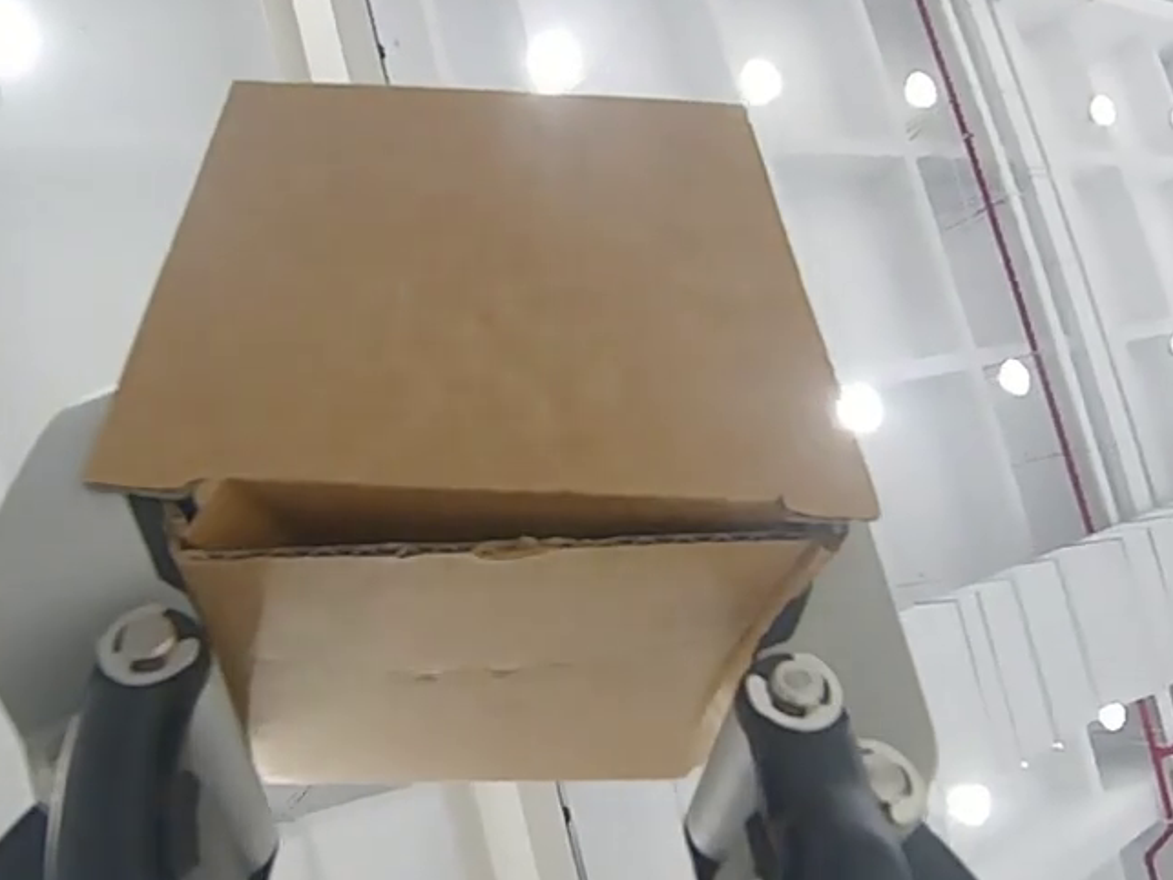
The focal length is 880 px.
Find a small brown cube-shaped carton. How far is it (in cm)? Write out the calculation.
Pixel: (473, 398)
Opposite edges: (101, 433), (843, 433)
Size in the image = 843 - 101 = 742 px
True size ≈ 8.1 cm
Depth = focal length · true size / size in the image = 880 · 8.1 / 742 = 9.6 cm
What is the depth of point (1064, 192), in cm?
800.9
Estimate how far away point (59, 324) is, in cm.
543.7
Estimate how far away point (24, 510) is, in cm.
9.1
